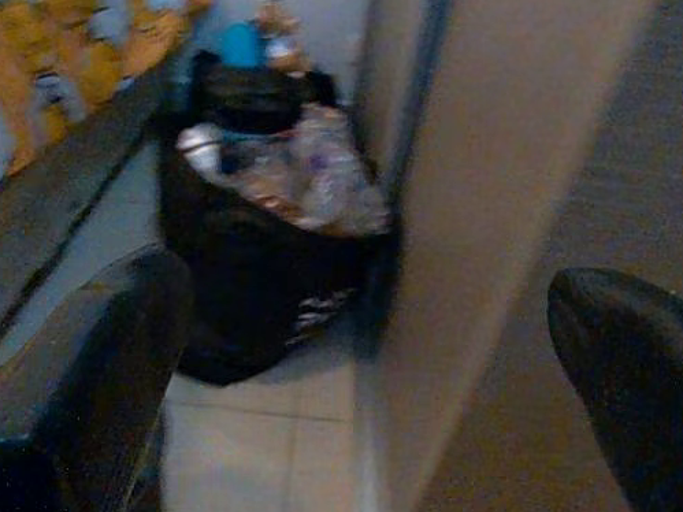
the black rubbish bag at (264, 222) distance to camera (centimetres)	82.9
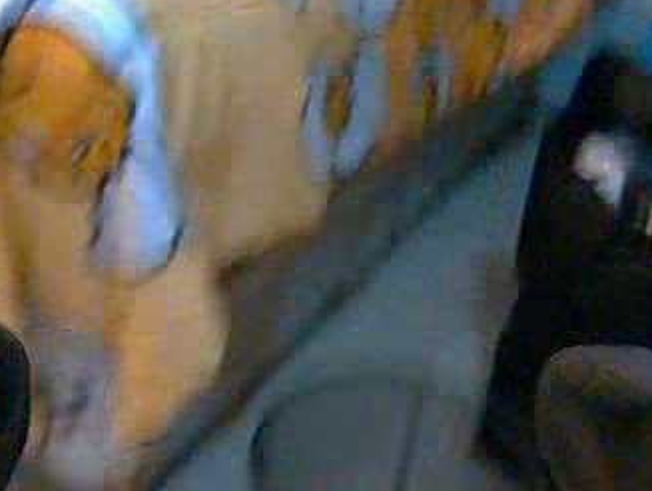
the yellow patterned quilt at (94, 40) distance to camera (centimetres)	56.3
